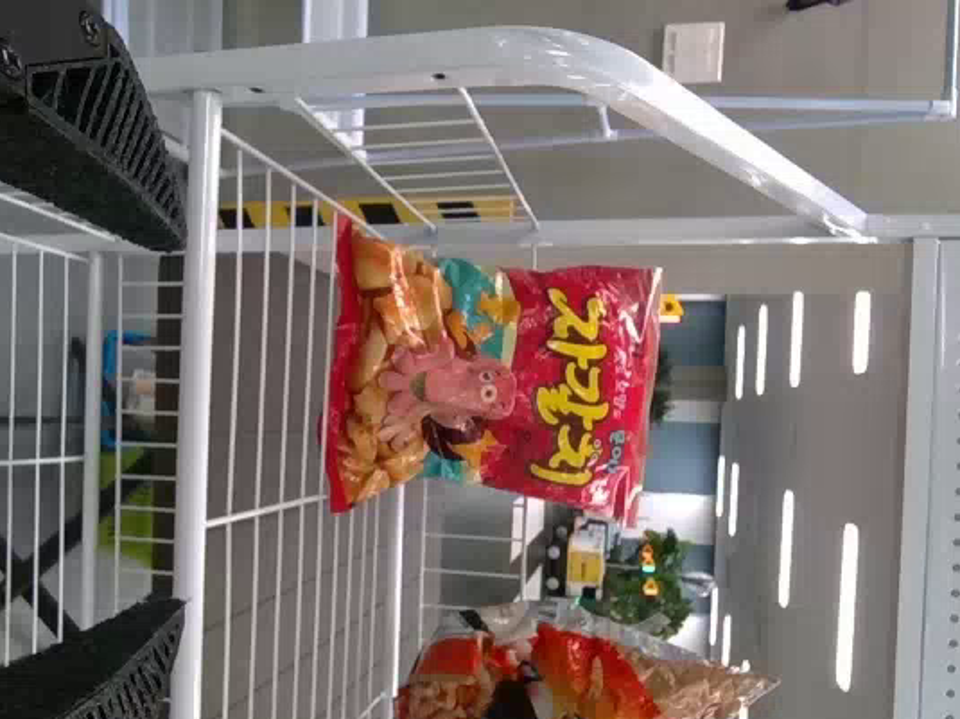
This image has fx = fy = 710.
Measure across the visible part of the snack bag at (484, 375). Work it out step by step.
Real size ≈ 21.1 cm
Opposite edges: (332, 365), (652, 387)
Size in pixels = √((652 - 332)² + (387 - 365)²) = 321 px
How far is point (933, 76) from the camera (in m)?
1.318
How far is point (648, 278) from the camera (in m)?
0.482
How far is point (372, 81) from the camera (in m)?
0.264
